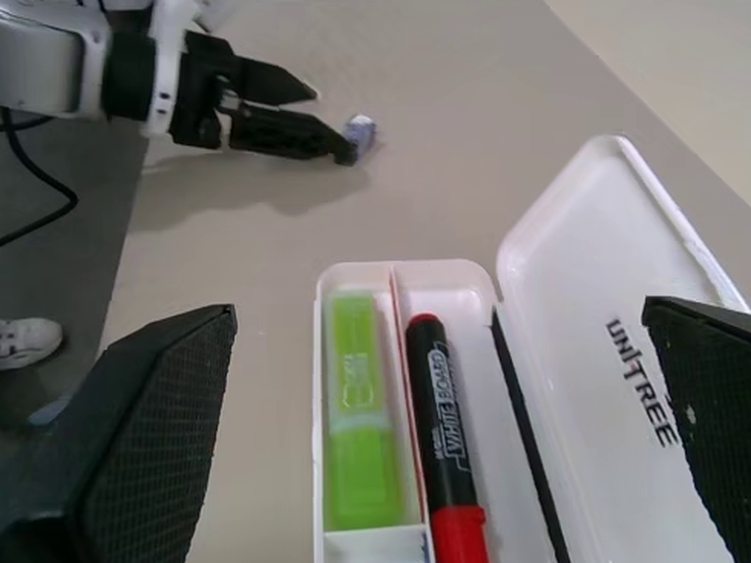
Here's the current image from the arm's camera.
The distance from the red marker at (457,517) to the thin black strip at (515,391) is 0.07 metres.
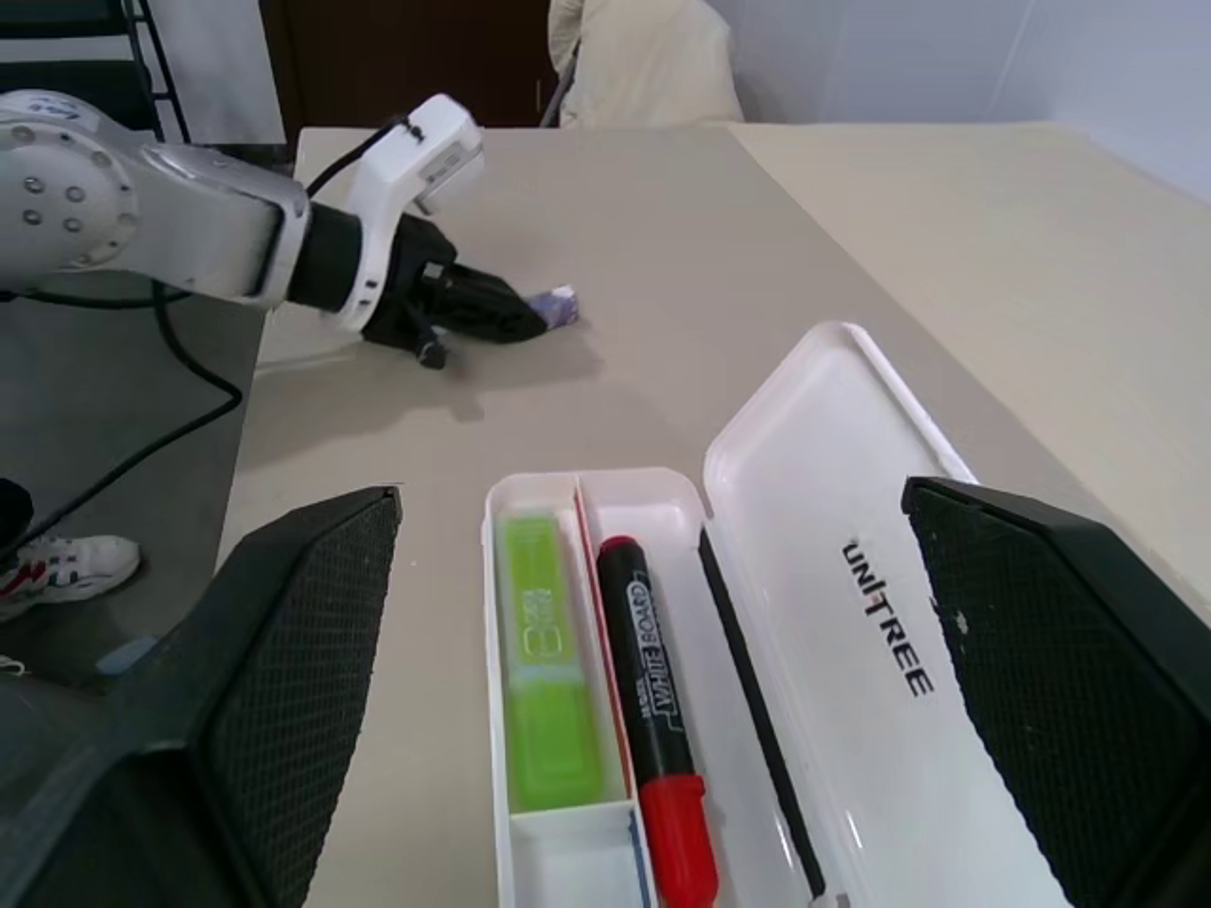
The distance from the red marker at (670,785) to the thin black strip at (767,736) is 0.04 metres.
